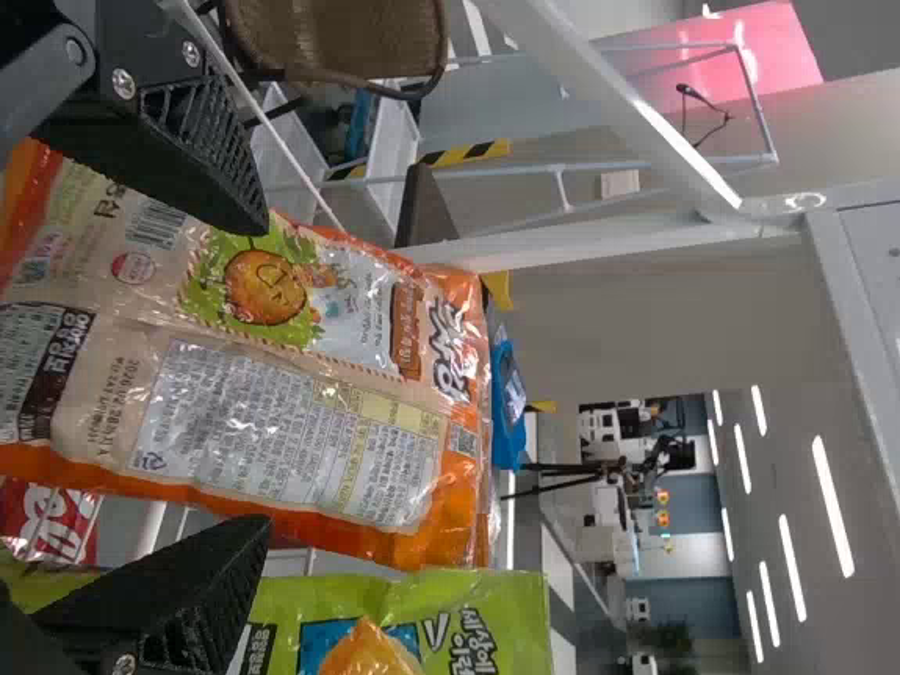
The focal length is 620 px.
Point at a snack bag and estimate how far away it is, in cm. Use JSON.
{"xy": [293, 375], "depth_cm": 24.9}
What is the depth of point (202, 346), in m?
0.23
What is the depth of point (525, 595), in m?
0.26
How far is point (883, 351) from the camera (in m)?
0.26
